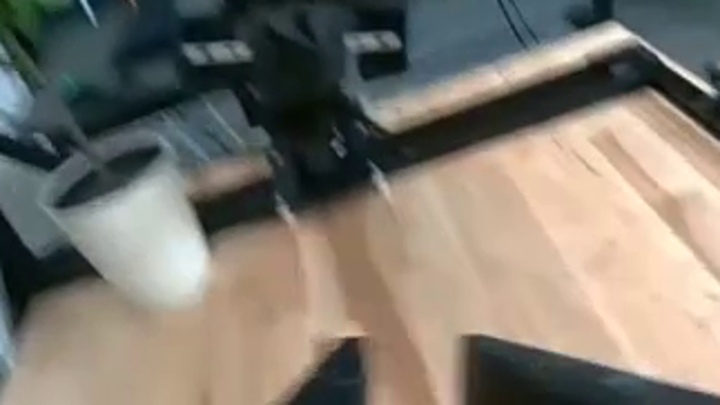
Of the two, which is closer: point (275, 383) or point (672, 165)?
point (275, 383)

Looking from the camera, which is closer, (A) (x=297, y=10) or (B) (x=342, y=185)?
(A) (x=297, y=10)

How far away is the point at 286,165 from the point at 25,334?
1.093 feet

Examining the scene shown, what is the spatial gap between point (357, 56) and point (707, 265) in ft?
1.041

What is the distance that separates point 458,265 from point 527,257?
2.36 inches

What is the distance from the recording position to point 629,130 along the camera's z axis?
734mm

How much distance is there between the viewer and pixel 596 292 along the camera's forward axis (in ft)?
1.828

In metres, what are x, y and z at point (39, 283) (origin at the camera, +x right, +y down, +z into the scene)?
(-0.366, 0.093, 0.810)

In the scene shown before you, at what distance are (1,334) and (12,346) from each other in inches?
0.64

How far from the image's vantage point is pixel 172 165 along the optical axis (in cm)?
68.8

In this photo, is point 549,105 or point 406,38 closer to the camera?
point 406,38

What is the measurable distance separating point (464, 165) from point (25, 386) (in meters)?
0.492

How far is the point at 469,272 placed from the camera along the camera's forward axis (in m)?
0.623

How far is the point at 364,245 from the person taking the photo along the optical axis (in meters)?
0.701

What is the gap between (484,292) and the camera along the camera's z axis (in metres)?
0.595

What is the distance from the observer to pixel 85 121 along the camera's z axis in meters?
1.086

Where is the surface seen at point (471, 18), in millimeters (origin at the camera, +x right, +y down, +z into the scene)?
(538, -884, 3529)

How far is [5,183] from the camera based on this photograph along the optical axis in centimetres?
76.7

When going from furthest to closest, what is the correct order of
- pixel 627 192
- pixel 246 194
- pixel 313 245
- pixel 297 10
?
pixel 246 194, pixel 313 245, pixel 627 192, pixel 297 10

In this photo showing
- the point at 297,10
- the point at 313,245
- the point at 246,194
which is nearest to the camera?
the point at 297,10

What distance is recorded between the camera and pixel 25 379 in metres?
0.687

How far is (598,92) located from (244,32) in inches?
16.46

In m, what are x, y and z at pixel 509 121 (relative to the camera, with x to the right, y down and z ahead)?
(0.164, -0.089, 0.799)
